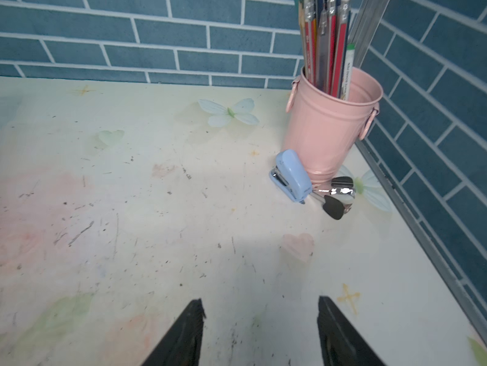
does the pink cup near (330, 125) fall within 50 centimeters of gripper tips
yes
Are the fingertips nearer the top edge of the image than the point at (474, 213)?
no
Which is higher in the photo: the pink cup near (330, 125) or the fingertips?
the pink cup near (330, 125)
